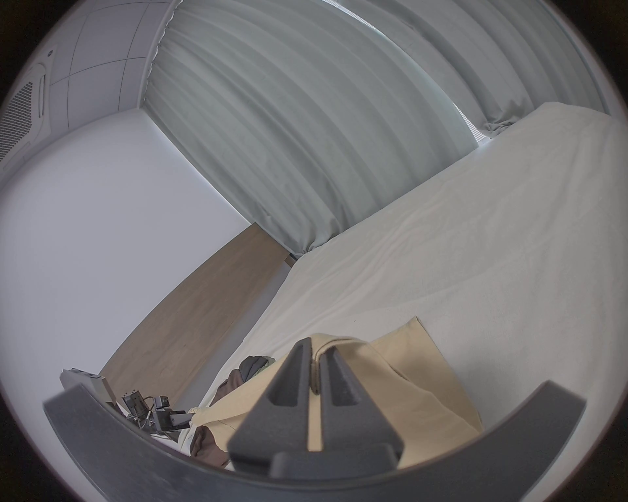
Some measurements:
<question>Camera-wise, the point at x=450, y=353 or the point at x=340, y=172, which is closer?</question>
<answer>the point at x=450, y=353</answer>
<question>Camera distance of the point at x=281, y=110?</question>
<answer>around 771 millimeters</answer>
<question>i need the depth for the point at x=427, y=135</question>
<answer>around 619 millimeters</answer>
<question>Which is nearer to the camera, would you say: the point at x=255, y=270 or the point at x=377, y=112?</question>
<answer>the point at x=377, y=112</answer>
